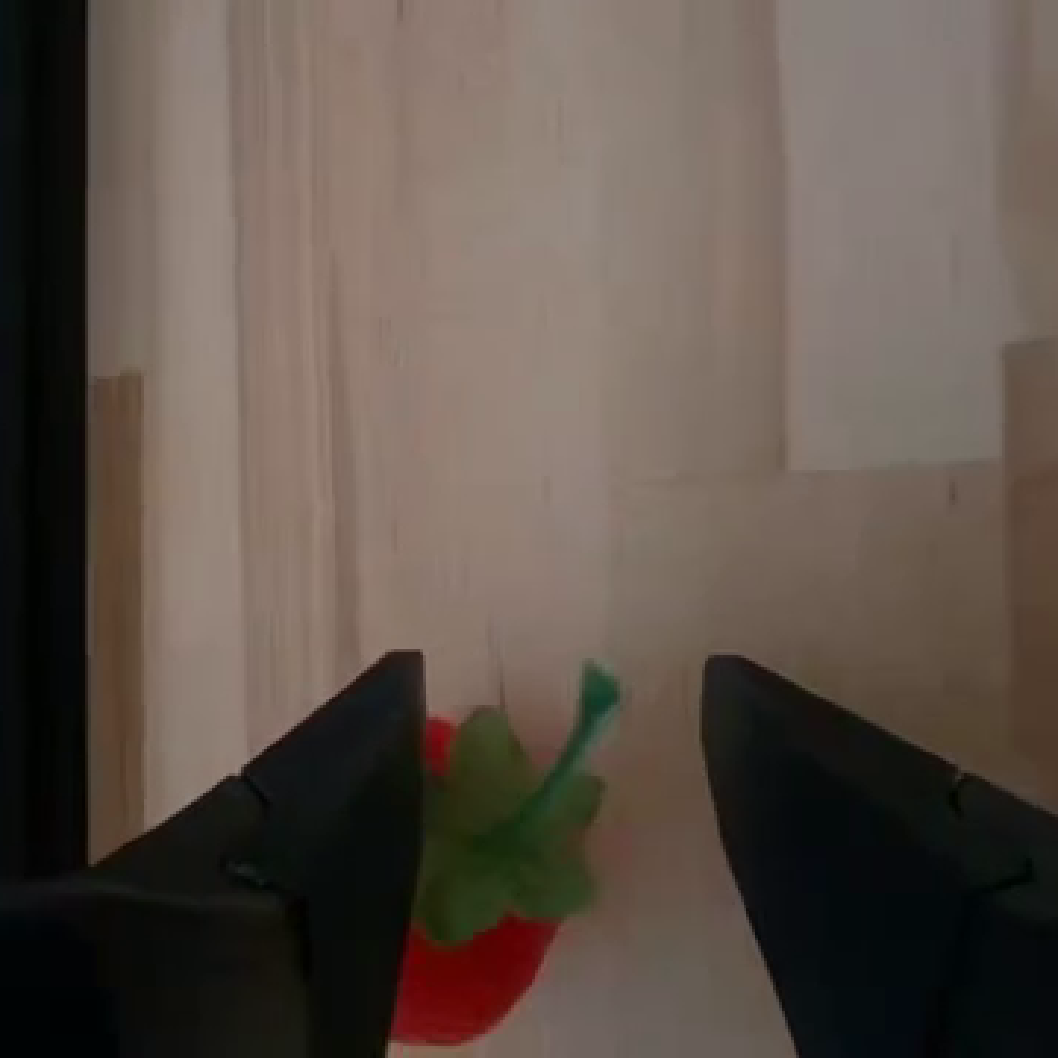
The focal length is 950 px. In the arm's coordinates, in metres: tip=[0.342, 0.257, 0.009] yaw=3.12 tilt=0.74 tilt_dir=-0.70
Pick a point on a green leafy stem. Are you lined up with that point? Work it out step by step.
Green leafy stem: at (495, 880)
Going straight down, the gripper lands at: (630, 694)
Offset right in the picture: about -0.005 m
Offset up in the picture: about -0.018 m
Picture right, in the arm's axes = (cos(yaw), sin(yaw)) = (cos(3.12), sin(3.12)) = (-1.000, 0.022)
Picture up, in the arm's axes = (-sin(yaw), cos(yaw)) = (-0.022, -1.000)
Move = offset right * picture right + offset up * picture up = -0.005 * (-1.000, 0.022) + (-0.018) * (-0.022, -1.000) = (0.005, 0.018) m
Target = tip + move = (0.342, 0.257) + (0.005, 0.018) = (0.347, 0.275) m
Distance to move = sqrt(0.005^2 + 0.018^2) = 0.019 m
Lined up (within 0.02 m)? 0.019 < 0.02, so yes
